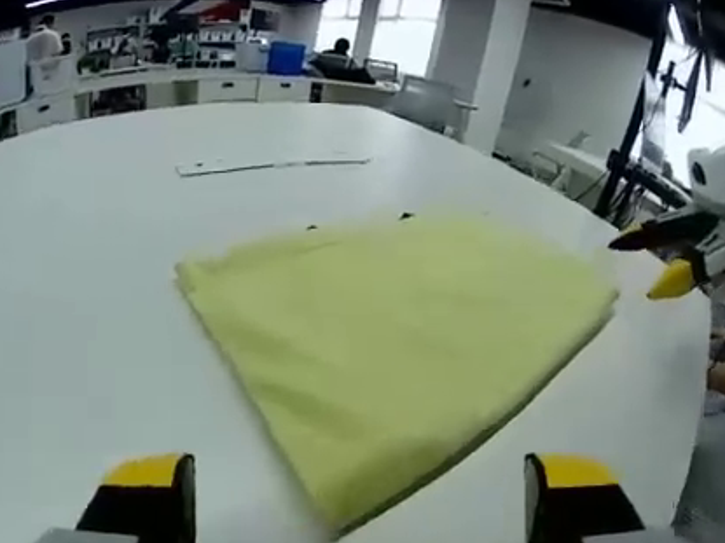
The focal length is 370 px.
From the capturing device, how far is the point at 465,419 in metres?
0.183

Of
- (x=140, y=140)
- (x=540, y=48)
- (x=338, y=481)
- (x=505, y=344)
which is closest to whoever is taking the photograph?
(x=338, y=481)

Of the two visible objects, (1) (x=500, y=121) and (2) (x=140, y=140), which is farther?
(1) (x=500, y=121)

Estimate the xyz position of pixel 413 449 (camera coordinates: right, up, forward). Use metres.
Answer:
(0.025, -0.086, 0.163)

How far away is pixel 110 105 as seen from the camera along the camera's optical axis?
11.310 feet

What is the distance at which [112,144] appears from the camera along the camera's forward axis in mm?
518

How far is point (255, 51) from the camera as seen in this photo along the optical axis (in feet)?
8.107

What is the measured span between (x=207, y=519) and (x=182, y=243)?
0.745ft

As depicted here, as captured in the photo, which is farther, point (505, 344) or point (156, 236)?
point (156, 236)

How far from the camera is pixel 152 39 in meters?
4.342

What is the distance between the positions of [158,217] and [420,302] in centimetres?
25.6

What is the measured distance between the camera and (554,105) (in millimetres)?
4245

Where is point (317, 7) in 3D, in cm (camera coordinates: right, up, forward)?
(-87.9, 543.3, 611.3)

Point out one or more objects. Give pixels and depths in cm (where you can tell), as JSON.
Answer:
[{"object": "thin pale strip", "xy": [273, 164], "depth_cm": 48.8}, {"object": "matte white table", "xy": [7, 295]}, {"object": "yellow garment", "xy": [392, 330], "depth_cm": 23.4}]

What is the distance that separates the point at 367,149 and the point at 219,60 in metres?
5.543

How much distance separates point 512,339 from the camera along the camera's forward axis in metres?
0.252

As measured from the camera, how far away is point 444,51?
4207 millimetres

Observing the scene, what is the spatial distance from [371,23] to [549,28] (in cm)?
315.8
